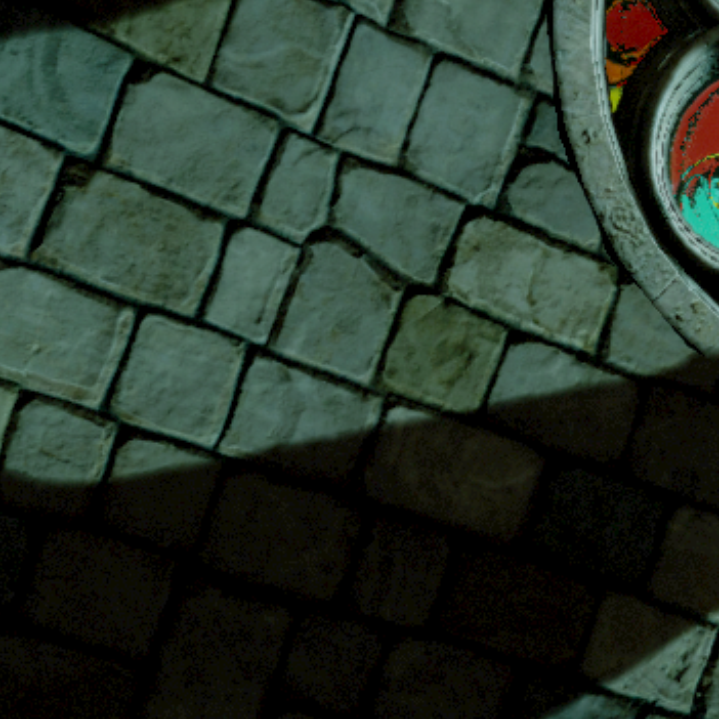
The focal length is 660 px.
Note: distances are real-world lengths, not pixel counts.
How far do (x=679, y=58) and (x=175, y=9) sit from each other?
1.82 m

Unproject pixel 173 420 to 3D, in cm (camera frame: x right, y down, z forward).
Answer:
(-63, 22, 227)

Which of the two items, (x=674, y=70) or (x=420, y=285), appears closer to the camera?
(x=420, y=285)

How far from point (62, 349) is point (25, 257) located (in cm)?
32

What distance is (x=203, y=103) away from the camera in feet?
7.73

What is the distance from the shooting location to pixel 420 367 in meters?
2.34

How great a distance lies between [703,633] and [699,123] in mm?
8333

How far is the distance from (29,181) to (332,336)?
1101 millimetres

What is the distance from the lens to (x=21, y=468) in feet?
7.30

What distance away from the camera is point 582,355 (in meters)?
2.40

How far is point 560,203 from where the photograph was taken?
7.94ft

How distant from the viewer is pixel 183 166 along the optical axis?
2335 mm

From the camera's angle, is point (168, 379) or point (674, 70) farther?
point (674, 70)

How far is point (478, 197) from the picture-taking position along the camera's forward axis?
241 cm

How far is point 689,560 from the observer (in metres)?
2.36

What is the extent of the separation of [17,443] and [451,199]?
170 cm

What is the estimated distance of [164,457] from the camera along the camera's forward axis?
2255 mm

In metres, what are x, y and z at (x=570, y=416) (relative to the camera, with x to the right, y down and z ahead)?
(0.78, 0.22, 2.37)

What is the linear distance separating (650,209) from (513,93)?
0.68 metres

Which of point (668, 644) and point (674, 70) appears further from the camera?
point (674, 70)

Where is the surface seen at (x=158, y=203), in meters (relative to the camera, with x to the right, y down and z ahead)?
(-0.66, -0.51, 2.32)
